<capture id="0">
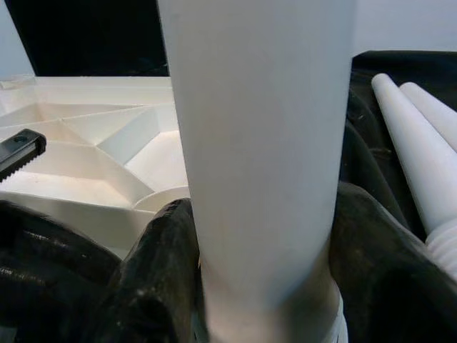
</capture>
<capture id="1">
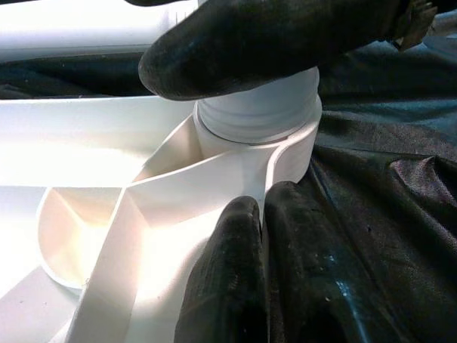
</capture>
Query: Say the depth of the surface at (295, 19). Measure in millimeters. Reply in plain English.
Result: It's 62 mm away.
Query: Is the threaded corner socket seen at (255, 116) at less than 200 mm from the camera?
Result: Yes
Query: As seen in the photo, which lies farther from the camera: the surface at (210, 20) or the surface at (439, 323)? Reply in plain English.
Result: The surface at (439, 323), by depth.
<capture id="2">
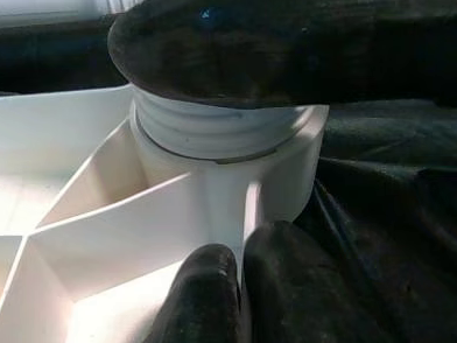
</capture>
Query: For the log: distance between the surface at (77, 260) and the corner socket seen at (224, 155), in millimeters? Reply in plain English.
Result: ~49 mm
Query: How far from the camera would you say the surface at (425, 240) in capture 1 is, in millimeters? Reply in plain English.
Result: Somewhere near 113 mm.
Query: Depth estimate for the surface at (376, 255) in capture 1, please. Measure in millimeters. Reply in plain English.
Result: Roughly 115 mm from the viewpoint.
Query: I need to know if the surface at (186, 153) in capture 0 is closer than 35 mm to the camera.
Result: No
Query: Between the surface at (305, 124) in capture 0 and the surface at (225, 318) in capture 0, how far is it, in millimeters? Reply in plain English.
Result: Best guess: 51 mm.
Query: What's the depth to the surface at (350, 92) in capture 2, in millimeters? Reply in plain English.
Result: It's roughly 86 mm from the lens.
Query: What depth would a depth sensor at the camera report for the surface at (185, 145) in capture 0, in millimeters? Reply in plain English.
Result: The depth is 61 mm.
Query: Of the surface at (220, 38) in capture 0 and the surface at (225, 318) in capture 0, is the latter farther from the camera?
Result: Yes
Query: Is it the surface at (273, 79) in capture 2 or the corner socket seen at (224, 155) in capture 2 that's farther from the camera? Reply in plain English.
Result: The corner socket seen at (224, 155) in capture 2 is further.
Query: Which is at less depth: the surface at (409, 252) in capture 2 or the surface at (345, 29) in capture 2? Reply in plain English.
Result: That's the surface at (345, 29) in capture 2.
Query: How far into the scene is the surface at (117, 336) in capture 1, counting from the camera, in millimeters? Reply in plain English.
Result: Maybe 111 mm.
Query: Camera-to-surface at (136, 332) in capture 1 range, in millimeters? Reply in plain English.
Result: It's 117 mm away.
